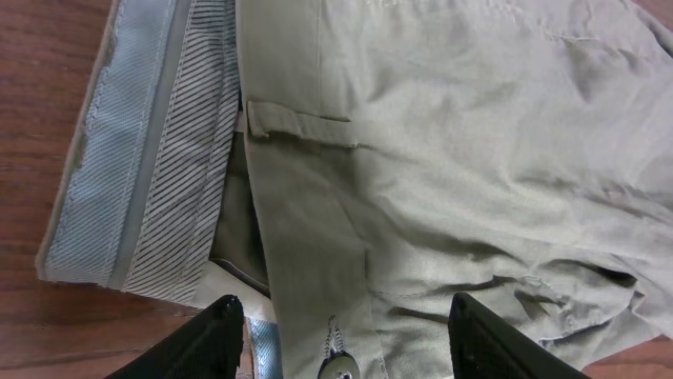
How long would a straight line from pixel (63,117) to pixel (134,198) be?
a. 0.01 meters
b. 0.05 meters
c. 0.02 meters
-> b
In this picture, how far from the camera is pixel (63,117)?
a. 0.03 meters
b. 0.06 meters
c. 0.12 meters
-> c
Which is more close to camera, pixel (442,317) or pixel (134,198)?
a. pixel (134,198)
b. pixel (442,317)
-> a
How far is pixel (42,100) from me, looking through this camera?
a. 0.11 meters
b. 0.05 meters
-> a
